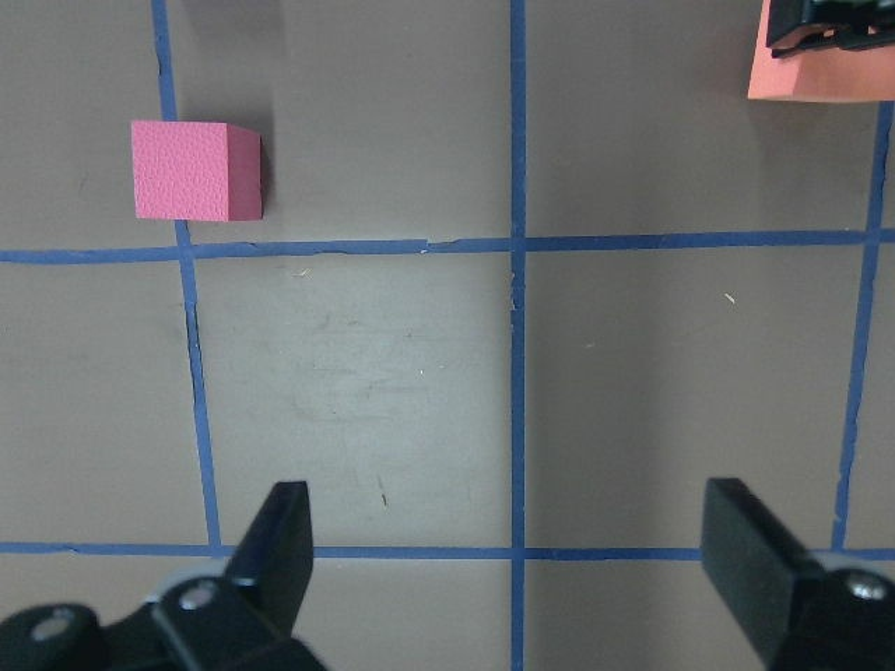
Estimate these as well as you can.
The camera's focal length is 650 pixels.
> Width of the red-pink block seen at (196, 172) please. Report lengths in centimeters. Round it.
8 cm.
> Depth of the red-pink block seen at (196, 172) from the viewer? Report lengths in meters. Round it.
0.40 m.
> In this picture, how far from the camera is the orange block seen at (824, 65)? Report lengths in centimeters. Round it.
36 cm.
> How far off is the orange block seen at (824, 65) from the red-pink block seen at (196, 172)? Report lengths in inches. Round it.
15 in.
